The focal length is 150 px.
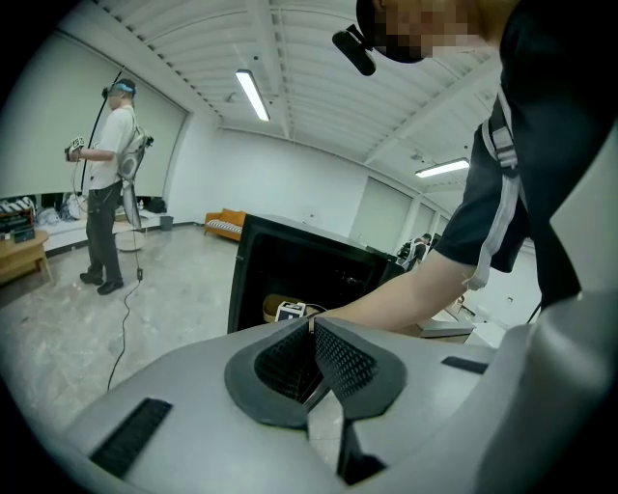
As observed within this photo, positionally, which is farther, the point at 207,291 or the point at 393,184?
the point at 393,184

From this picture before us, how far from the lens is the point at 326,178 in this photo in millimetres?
3692

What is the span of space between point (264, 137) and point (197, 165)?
75.10 inches

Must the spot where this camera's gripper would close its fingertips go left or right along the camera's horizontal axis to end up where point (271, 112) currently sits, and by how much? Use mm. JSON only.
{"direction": "left", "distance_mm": 833}

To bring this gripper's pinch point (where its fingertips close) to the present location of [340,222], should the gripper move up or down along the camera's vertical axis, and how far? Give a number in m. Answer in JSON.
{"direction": "up", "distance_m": 0.697}

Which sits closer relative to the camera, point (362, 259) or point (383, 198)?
point (362, 259)

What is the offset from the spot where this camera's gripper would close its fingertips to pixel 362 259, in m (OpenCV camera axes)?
(0.135, -0.016, 0.271)

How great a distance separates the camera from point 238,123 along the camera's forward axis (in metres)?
3.001

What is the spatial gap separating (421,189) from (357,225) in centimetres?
236.2

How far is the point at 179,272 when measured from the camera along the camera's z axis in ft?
5.132

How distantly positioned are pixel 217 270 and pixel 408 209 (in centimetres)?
518.4

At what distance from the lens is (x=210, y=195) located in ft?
11.433

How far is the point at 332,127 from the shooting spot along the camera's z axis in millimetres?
2659

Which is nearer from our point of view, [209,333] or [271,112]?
[209,333]

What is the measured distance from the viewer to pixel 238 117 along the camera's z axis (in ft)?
9.016

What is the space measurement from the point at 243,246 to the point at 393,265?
0.382 metres

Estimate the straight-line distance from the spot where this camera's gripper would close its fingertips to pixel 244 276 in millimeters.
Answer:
296

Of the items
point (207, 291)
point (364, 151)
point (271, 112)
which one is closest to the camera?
point (207, 291)

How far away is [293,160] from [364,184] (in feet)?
6.806

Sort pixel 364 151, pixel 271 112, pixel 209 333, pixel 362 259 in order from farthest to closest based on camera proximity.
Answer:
1. pixel 364 151
2. pixel 271 112
3. pixel 209 333
4. pixel 362 259

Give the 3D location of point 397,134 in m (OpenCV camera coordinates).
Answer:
(1.569, -1.999, 2.009)

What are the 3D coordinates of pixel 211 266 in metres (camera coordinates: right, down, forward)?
(-1.550, 0.338, 2.045)

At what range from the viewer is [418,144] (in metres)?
2.072

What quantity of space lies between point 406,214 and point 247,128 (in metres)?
5.214

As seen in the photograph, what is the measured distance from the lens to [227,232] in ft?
10.162

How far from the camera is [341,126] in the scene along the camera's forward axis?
8.292ft

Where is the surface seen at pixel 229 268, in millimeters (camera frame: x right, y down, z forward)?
(-1318, 381, 2193)
